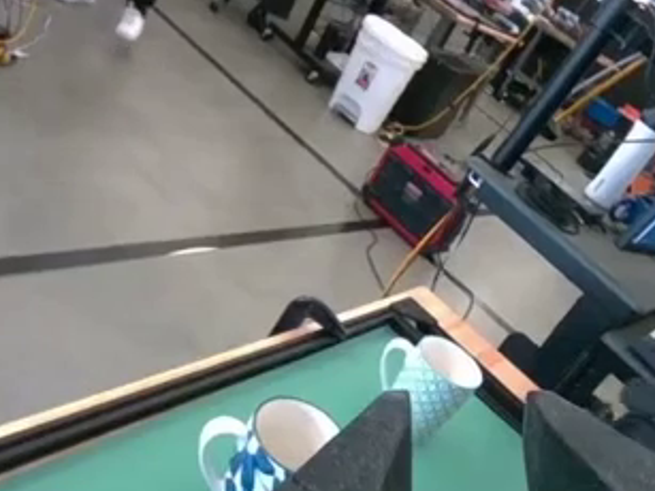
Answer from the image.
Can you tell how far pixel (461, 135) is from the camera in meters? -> The z-distance from the camera to pixel (461, 135) is 4.90 meters.
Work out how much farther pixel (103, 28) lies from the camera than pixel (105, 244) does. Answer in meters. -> Measured from the camera, pixel (103, 28) sits behind pixel (105, 244) by 1.42 meters.
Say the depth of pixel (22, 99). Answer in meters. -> From the viewpoint of this photo, pixel (22, 99) is 2.77 meters away.
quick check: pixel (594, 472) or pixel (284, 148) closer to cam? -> Of pixel (284, 148) and pixel (594, 472), the one nearer the lens is pixel (594, 472).
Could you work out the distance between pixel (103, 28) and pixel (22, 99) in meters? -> As the crow flies, pixel (103, 28) to pixel (22, 99) is 1.07 meters.
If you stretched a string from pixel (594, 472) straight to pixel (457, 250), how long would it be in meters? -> A straight line from pixel (594, 472) to pixel (457, 250) would be 3.28 meters long.
